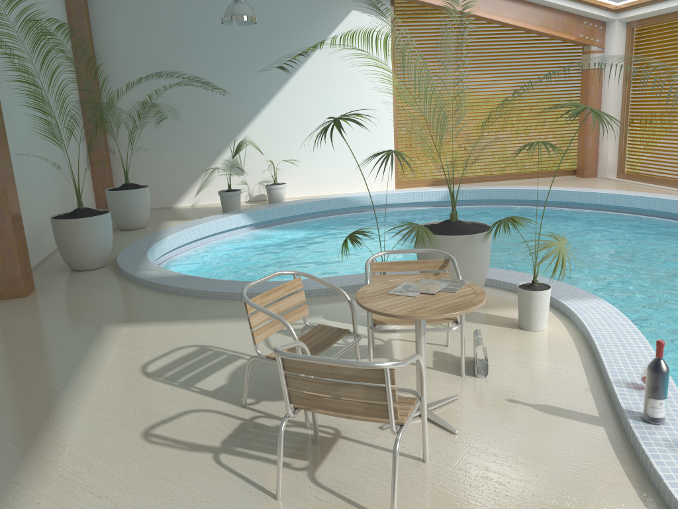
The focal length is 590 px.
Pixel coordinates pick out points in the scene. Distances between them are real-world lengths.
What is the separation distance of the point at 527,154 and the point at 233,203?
35.7 feet

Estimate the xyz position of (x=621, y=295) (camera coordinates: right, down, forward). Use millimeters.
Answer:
(2830, 415, 5885)

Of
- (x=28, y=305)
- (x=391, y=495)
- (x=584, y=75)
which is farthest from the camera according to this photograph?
(x=584, y=75)

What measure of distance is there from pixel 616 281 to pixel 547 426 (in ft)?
12.3

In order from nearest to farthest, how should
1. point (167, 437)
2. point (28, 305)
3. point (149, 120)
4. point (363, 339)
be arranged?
point (167, 437), point (363, 339), point (28, 305), point (149, 120)

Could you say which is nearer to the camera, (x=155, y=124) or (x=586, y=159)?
(x=155, y=124)

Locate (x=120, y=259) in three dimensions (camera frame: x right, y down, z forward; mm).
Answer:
(-2611, 59, 7026)

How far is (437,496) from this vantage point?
8.70 feet

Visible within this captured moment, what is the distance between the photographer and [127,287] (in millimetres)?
6125

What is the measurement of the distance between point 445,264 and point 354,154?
788 centimetres

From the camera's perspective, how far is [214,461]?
3.00 m

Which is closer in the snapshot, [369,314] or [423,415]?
[423,415]

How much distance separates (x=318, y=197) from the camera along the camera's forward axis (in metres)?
11.1

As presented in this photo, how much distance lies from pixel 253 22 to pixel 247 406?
6.41m

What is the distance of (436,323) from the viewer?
3.76 m

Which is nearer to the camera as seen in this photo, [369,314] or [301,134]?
[369,314]

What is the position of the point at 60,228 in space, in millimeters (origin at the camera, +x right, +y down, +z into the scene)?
(-3154, -296, 6651)

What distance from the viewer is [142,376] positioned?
4.03 m

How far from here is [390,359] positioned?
409 centimetres

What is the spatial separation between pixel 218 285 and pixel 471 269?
7.99 ft

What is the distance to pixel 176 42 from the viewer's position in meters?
10.5

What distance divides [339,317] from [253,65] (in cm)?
734

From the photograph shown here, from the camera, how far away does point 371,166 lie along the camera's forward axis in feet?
38.5
